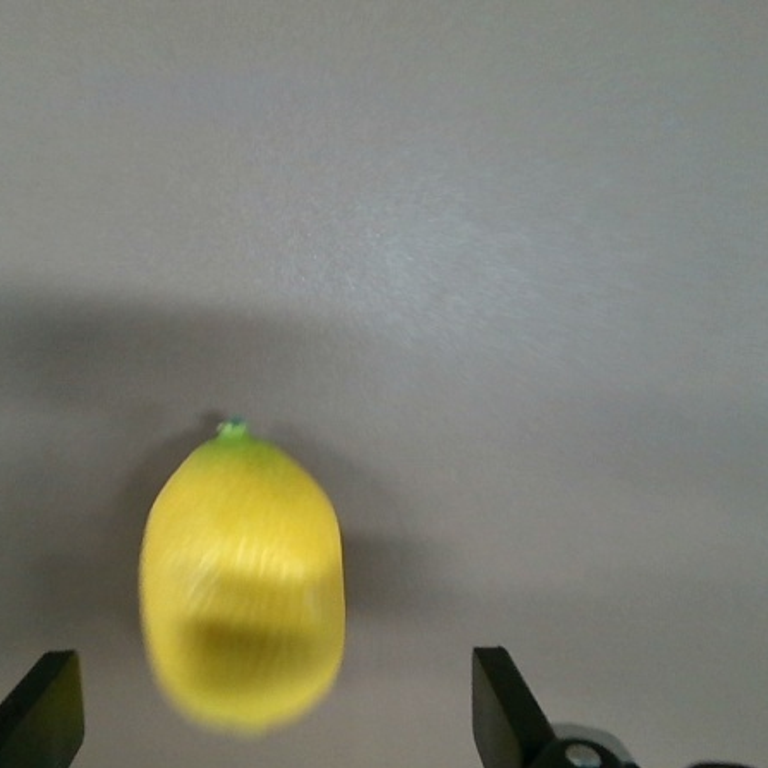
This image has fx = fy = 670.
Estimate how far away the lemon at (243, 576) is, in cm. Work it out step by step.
Physical size: about 5.7 cm
Edges: (139, 583), (341, 571)
Apparent size = sqrt((341 - 139)^2 + (583 - 571)^2) = 202 px
Depth = focal length * physical size / apparent size = 670 * 5.7 / 202 = 18.9 cm
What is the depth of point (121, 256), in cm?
21.3
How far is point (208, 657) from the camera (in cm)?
17.6
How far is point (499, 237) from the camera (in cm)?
21.8
